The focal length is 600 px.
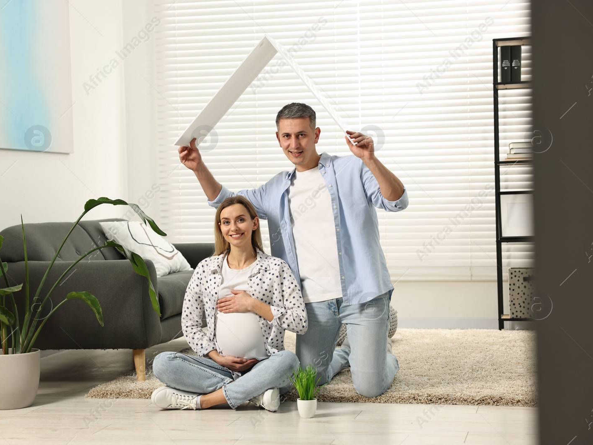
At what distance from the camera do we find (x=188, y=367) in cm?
224

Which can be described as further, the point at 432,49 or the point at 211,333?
the point at 432,49

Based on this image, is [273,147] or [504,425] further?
[273,147]

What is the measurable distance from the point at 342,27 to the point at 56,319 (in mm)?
2868

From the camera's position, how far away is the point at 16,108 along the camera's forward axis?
3.25 meters

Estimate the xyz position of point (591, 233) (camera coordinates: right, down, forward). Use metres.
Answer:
(0.12, 0.00, 0.24)

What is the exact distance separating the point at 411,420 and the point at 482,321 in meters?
2.25

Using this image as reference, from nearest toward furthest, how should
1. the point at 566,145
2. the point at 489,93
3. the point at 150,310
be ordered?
1. the point at 566,145
2. the point at 150,310
3. the point at 489,93

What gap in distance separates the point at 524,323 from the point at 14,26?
141 inches

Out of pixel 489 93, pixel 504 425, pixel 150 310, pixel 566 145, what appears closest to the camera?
pixel 566 145

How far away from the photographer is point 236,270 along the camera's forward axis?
7.92 feet

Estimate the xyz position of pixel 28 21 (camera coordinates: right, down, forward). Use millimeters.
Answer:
(-1537, -1156, 3407)

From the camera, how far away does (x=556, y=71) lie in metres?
0.24

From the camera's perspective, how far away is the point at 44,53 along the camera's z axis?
11.6ft

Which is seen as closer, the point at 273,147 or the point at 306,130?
the point at 306,130

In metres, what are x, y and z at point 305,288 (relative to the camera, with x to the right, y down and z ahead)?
(0.04, 0.27, 2.44)

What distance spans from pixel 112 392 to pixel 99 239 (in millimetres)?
1147

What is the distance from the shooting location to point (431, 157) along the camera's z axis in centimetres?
420

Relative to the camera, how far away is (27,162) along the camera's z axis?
3343 mm

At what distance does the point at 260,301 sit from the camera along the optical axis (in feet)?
7.54

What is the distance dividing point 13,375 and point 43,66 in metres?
1.98

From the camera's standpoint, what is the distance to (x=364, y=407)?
2281mm

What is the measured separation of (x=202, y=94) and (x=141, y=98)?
494mm
